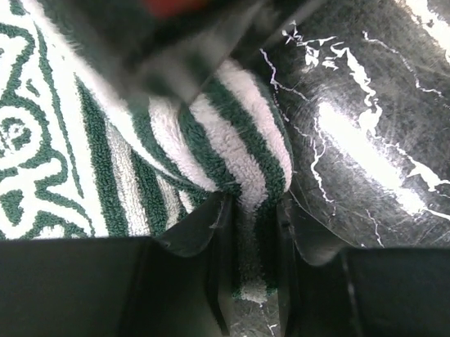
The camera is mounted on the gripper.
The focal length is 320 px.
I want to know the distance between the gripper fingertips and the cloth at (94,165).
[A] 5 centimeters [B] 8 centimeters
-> B
